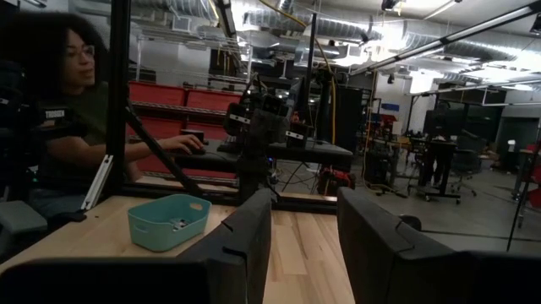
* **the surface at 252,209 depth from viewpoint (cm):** 8.4
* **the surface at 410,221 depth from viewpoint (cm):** 70.0
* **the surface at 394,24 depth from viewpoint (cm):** 390.2
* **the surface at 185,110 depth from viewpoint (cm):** 241.9
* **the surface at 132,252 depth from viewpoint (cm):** 46.9
